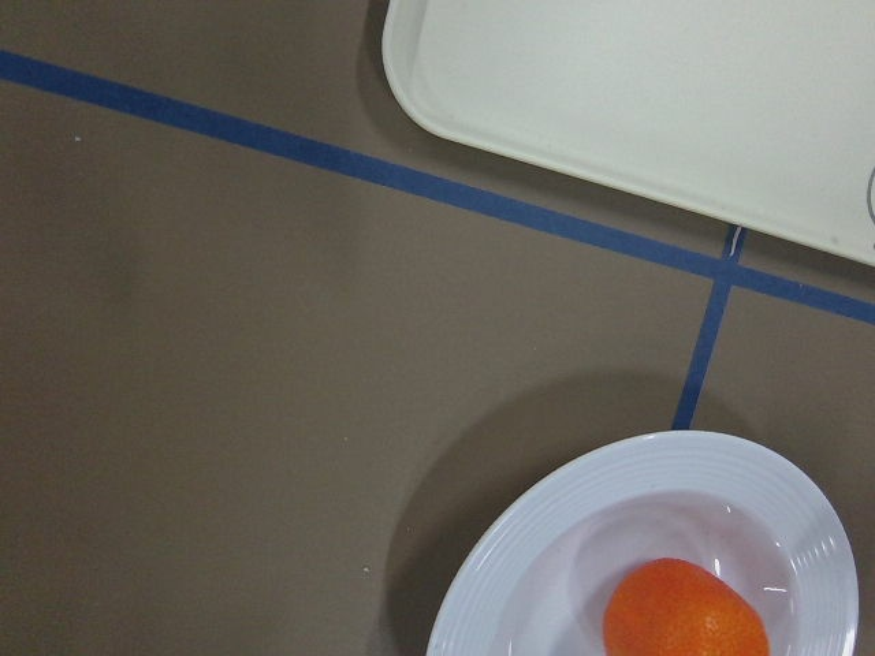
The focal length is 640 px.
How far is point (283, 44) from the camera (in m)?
0.252
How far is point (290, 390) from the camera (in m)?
0.270
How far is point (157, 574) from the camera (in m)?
0.268
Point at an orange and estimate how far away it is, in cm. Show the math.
Pixel: (670, 608)
Opposite edges: (607, 607), (751, 607)
Apparent size = 751 - 607 = 144 px
Actual size: about 6.3 cm
Depth = focal length * actual size / apparent size = 640 * 6.3 / 144 = 28.0 cm
